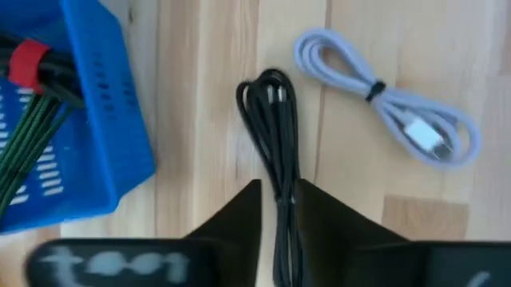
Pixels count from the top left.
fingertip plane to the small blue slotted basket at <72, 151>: 4.1 inches
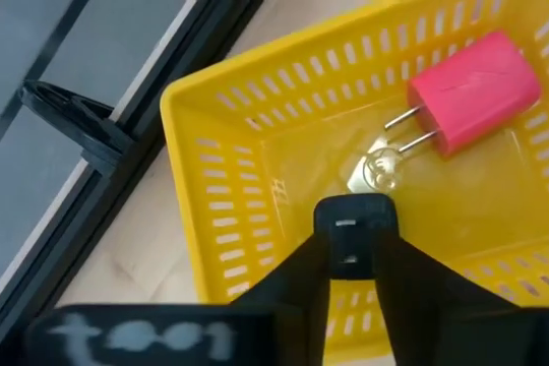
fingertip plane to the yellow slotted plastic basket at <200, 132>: 1.6 inches
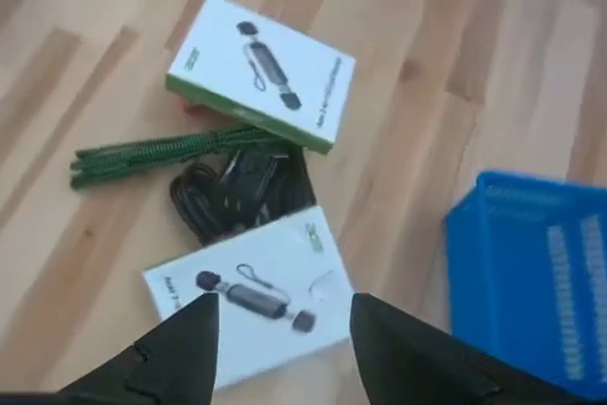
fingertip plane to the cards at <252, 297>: 5.1 inches
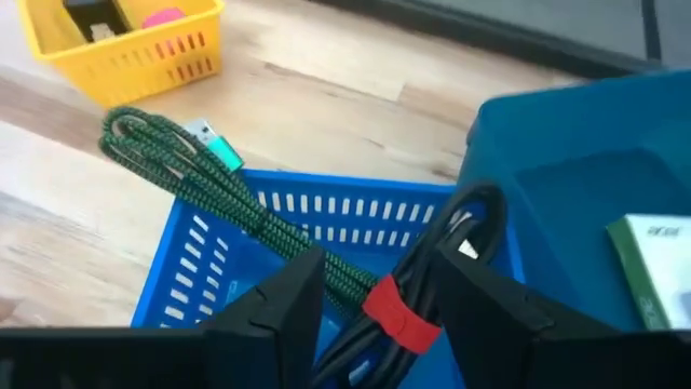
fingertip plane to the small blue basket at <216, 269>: 2.5 inches
